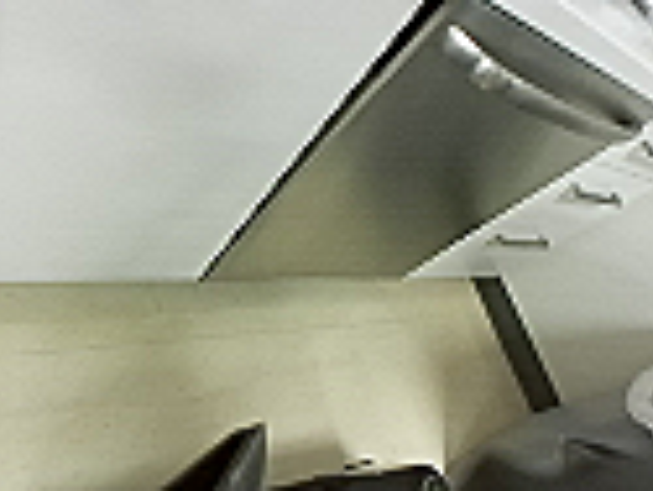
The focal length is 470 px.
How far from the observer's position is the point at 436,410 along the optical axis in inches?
52.28

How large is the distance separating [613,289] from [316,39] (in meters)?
1.24

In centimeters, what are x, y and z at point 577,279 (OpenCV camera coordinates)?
(76.6, 10.4, 143.7)

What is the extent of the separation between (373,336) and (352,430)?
282 mm

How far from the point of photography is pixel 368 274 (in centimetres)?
127.4

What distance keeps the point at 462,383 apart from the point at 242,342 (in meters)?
0.72

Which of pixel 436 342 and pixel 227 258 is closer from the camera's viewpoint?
pixel 227 258

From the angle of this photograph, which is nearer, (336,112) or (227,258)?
(336,112)

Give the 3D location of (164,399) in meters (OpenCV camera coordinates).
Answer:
(-0.320, 0.305, 0.944)

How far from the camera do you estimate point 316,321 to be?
49.42 inches

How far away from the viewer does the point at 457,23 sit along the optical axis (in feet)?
1.74

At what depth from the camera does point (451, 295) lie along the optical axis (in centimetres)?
164.5

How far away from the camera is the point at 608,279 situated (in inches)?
54.07

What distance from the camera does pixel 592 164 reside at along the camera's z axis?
1.02m

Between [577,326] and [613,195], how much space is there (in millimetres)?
437

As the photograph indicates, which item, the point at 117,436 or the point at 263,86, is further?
the point at 117,436

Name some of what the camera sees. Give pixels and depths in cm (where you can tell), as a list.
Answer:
- dishwasher (446, 159)
- long bar handle (525, 86): 59.2 cm
- pale floor (159, 378): 95.9 cm
- white cabinet fronts (133, 133)

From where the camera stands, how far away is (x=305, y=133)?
0.68 m
